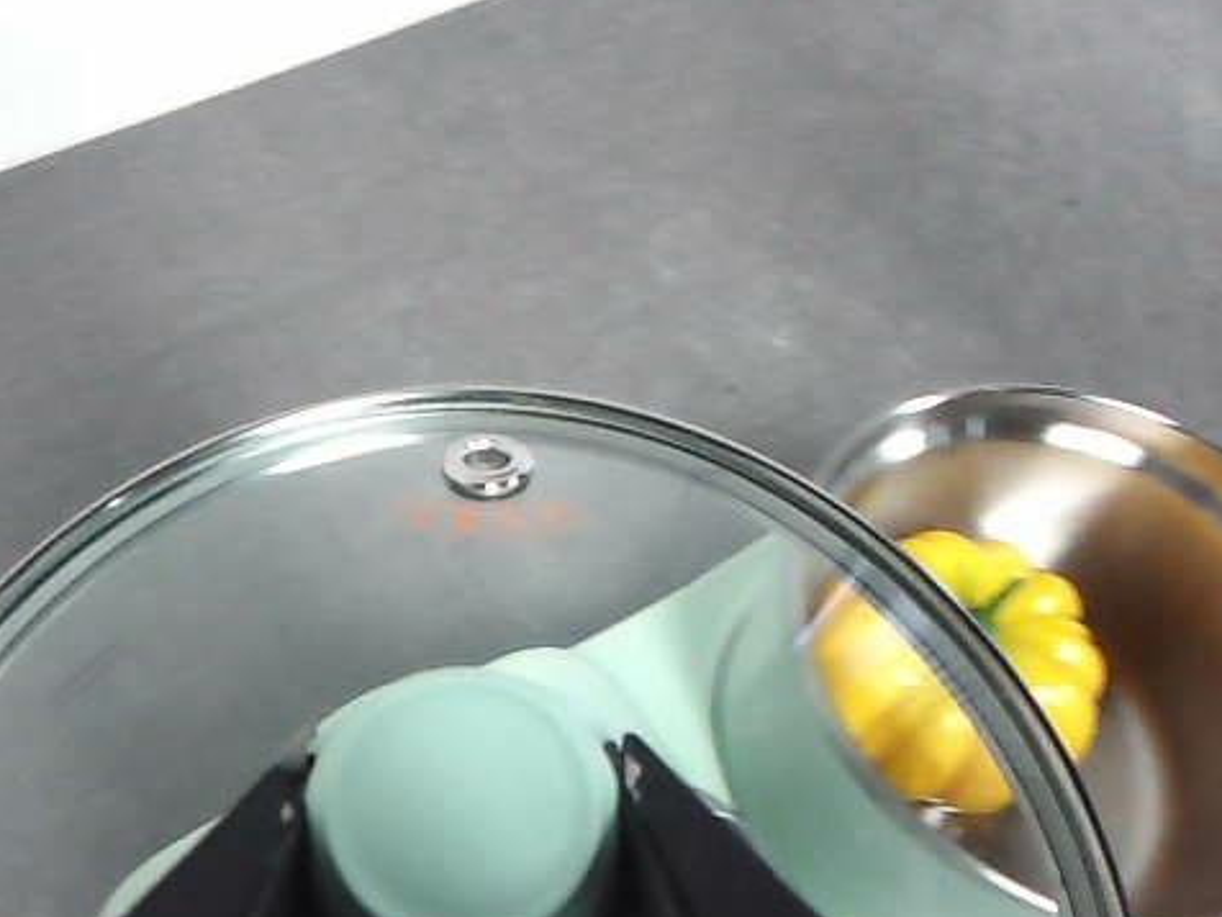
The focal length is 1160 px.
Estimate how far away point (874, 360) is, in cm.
53.1
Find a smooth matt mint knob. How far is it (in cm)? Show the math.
Pixel: (458, 794)
Edge pixels: (311, 839), (612, 839)
Size in the image = 612 - 311 = 301 px
Physical size ≈ 2.6 cm
Depth = focal length × physical size / size in the image = 1160 × 2.6 / 301 = 10.0 cm
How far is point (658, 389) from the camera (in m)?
0.517
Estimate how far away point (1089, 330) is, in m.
0.547
